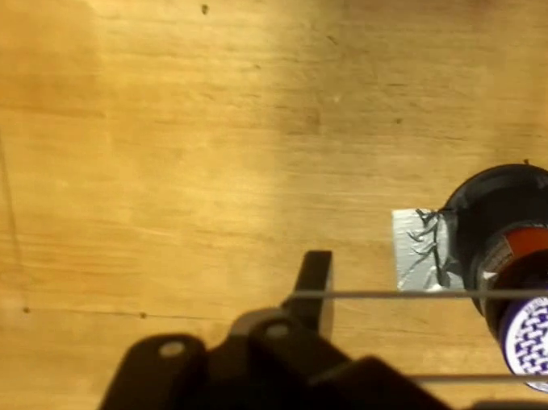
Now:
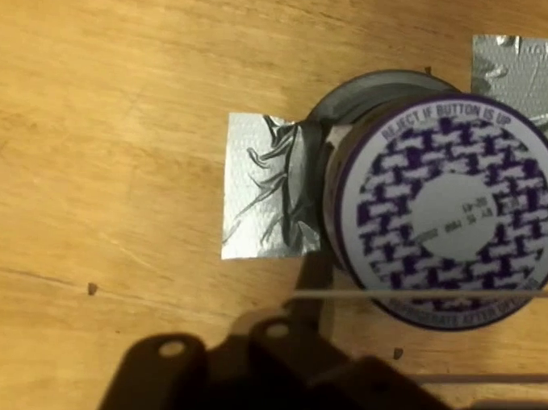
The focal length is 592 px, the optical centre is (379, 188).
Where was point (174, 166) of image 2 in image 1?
[362, 249]
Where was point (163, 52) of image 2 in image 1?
[343, 181]
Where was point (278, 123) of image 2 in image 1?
[426, 212]
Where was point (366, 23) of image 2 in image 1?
[478, 138]
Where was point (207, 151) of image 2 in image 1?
[380, 236]
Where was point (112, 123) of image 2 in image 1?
[318, 229]
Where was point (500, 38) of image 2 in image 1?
out of view
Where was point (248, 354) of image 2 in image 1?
on the gripper
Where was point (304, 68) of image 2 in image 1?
[439, 174]
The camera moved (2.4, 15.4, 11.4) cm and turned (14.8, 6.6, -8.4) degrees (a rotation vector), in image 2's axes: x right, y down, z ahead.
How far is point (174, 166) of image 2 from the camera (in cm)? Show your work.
In image 1: (362, 249)
Lens distortion: small
Without the rotation = (362, 249) rotated by (-14.8, -6.6, 8.4) degrees = (269, 404)
Disparity in y = 404 - 166 = 238 px
Pixels from centre = 404 - 188 = 216 px
Depth = (focal length * move down - pixels from centre * move ahead) / disparity = (592 * 15.4 - 216 * 11.4) / 238 = (9116.8 - 2462.4) / 238 = 6654.4 / 238 = 28.0 cm
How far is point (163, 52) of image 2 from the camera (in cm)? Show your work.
In image 1: (343, 181)
Lens distortion: small
Without the rotation = (343, 181) rotated by (-14.8, -6.6, 8.4) degrees = (261, 327)
Disparity in y = 327 - 52 = 275 px
Pixels from centre = 327 - 188 = 139 px
Depth = (focal length * move down - pixels from centre * move ahead) / disparity = (592 * 15.4 - 139 * 11.4) / 275 = (9116.8 - 1584.6) / 275 = 7532.2 / 275 = 27.4 cm
